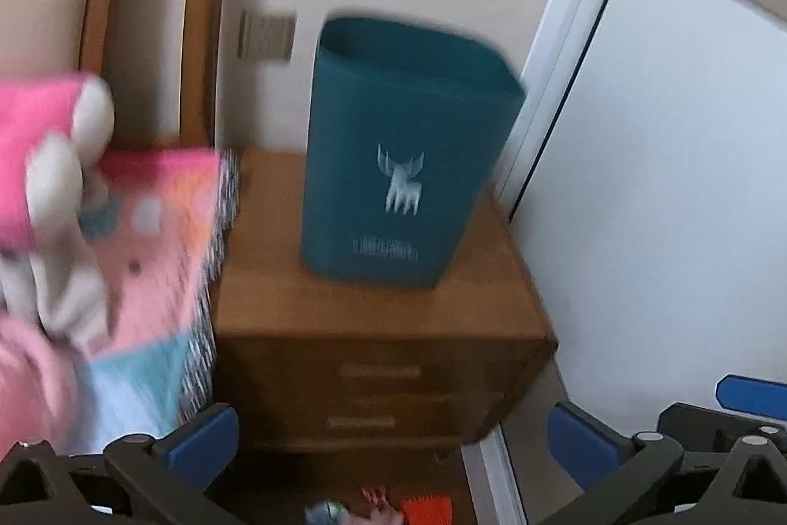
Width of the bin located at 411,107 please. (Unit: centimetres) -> Around 19.8 centimetres, I'd say.
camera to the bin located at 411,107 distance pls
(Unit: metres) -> The depth is 0.418 metres.
